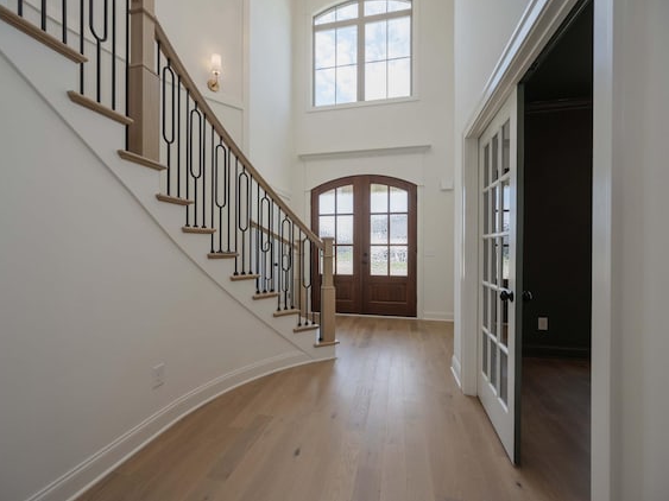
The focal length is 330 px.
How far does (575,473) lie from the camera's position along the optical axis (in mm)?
1642

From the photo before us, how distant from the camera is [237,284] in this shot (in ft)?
8.22

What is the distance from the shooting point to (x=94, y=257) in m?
1.51

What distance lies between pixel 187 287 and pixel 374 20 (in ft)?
17.7

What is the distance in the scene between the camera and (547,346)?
3.42 m

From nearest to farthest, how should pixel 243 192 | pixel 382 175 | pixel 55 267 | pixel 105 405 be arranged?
pixel 55 267, pixel 105 405, pixel 243 192, pixel 382 175

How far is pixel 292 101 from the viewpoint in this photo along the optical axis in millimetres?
5684

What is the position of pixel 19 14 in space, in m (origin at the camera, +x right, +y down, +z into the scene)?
(-1.19, -0.89, 1.23)

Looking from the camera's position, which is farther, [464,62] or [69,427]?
[464,62]

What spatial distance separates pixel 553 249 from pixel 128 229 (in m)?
3.72

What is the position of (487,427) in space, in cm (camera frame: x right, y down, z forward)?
(93, 108, 202)

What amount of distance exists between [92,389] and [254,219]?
9.95 feet

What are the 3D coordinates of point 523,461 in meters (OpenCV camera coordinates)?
(0.98, 1.09, 1.73)

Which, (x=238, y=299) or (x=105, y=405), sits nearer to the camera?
(x=105, y=405)

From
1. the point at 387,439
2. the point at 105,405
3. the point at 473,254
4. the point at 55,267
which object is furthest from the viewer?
the point at 473,254

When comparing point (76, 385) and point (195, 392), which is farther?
point (195, 392)

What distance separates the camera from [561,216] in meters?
3.40

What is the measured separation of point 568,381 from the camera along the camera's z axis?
9.08ft

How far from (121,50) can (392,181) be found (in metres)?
3.72

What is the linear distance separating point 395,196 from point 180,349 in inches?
158

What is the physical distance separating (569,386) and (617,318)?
2352 millimetres

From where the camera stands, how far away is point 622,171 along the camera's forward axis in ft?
2.71

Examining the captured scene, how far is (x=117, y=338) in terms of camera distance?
1644 millimetres
